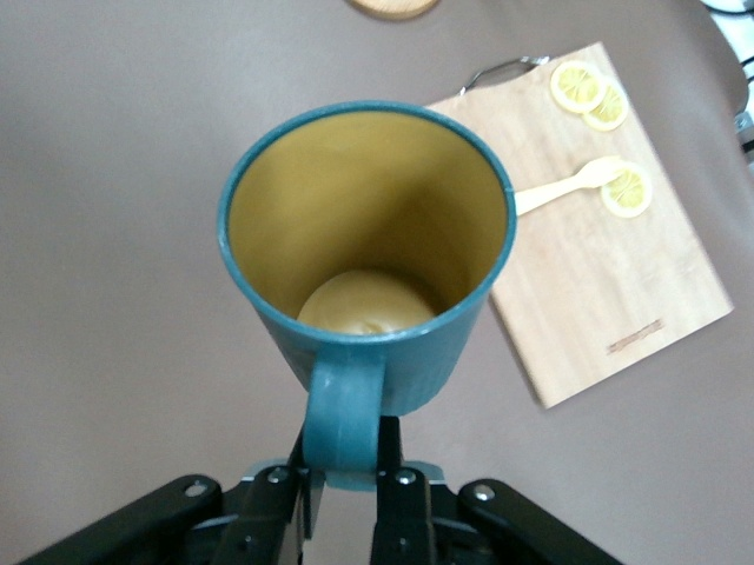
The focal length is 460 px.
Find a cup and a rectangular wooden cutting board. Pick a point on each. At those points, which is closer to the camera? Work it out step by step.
Cup: pixel (368, 214), depth ≈ 18.3 cm
Rectangular wooden cutting board: pixel (597, 288), depth ≈ 47.1 cm
Compare the depths: 18.3 < 47.1
Closer: cup
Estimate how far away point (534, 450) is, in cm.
45.5
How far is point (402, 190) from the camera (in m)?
0.169
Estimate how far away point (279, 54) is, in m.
0.469
